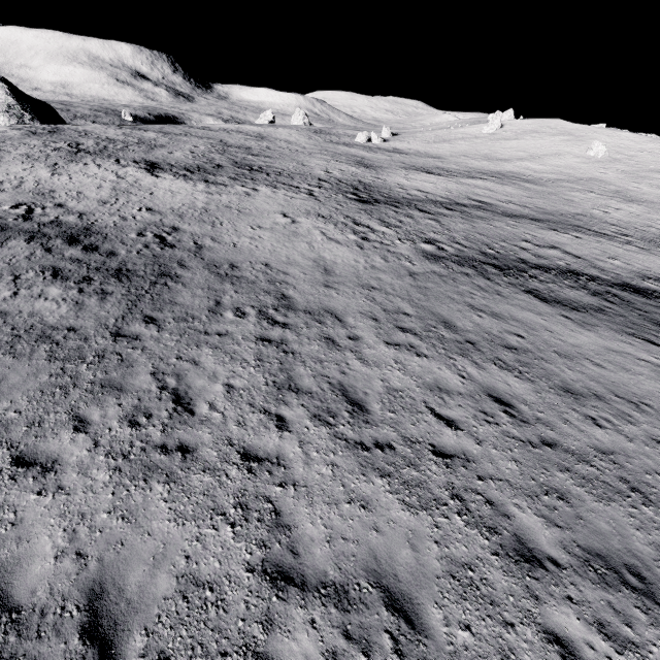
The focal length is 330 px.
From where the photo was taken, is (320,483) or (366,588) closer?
(366,588)

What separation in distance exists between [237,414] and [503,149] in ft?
257

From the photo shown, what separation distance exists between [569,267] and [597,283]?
6.76 feet

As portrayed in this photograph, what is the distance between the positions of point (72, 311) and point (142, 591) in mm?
8714

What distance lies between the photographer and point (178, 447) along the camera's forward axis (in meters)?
6.72

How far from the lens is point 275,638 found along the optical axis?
4.47m

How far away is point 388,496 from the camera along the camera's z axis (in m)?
6.34

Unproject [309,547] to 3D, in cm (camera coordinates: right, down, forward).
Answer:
(-33, 359, 546)

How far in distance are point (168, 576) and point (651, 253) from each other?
1338 inches

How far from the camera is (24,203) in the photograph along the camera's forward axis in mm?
17984

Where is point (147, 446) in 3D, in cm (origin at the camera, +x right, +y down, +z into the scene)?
(-368, 234, 666)

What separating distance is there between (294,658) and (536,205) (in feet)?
138

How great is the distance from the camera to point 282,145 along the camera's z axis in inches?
2228

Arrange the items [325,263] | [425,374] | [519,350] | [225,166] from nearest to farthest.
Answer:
[425,374]
[519,350]
[325,263]
[225,166]

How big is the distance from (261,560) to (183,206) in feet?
69.1

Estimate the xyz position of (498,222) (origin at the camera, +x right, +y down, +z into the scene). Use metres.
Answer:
(13.98, -8.93, 27.36)

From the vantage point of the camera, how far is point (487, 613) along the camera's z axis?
16.3 ft

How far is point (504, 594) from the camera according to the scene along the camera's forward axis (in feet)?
17.1

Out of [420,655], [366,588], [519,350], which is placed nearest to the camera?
[420,655]

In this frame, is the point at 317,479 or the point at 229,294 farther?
the point at 229,294

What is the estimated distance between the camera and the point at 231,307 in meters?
11.4

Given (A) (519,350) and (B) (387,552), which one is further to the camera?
(A) (519,350)

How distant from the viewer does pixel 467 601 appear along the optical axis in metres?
5.07
